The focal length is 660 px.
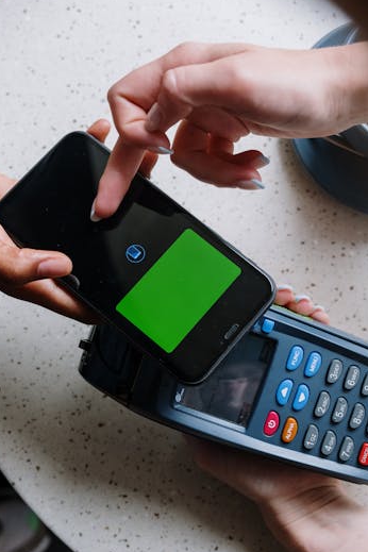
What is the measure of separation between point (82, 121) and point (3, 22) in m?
0.11

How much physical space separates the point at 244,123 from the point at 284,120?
0.17 feet

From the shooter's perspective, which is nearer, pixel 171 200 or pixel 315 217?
pixel 171 200

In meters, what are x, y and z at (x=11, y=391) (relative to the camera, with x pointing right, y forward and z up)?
(-0.14, 0.53, -0.09)

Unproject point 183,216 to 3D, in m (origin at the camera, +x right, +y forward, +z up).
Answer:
(0.00, 0.45, 0.04)

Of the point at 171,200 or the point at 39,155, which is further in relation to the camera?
the point at 39,155

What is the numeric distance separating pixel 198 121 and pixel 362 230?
164 millimetres

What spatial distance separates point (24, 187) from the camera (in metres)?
0.45

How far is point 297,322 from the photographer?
1.57ft

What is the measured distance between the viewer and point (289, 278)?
0.54 meters

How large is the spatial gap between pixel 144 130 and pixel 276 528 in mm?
320

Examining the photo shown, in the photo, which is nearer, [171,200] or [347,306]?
[171,200]

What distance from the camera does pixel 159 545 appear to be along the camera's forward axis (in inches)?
20.5

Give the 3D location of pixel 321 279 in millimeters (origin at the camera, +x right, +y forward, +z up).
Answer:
(113, 538, -3)

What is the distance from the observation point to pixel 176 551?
1.71 feet

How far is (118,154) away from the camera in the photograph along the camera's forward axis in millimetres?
438

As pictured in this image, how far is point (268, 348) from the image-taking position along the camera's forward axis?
48 centimetres

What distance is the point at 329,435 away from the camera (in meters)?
0.49

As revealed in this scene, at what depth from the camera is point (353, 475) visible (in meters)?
0.49

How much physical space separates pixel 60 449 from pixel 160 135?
262 millimetres

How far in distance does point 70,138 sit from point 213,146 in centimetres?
11
